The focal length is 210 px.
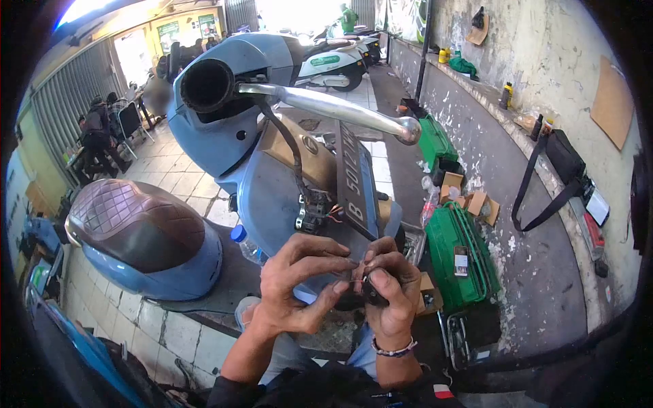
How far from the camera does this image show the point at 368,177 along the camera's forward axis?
0.461 m

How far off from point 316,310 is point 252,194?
0.171 meters

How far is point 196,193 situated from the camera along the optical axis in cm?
160.6

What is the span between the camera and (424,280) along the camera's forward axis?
982 mm

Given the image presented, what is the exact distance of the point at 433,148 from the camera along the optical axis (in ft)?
5.069

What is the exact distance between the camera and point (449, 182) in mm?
1357

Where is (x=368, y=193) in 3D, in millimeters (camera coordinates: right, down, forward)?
(83, -18, 423)

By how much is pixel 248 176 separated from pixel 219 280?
0.691 m

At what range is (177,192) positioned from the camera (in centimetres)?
167.7

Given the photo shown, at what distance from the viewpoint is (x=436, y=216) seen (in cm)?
113.5

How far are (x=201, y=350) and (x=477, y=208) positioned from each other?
5.851ft

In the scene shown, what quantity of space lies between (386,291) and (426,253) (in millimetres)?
1156

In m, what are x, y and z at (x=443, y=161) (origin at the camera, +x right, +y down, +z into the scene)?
(0.892, -0.310, 1.422)

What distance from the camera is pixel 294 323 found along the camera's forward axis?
0.205m

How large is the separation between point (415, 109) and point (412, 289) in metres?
2.549

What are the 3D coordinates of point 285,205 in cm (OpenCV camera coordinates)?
(-6.2, 0.6, 30.4)

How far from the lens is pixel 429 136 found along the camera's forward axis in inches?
64.60
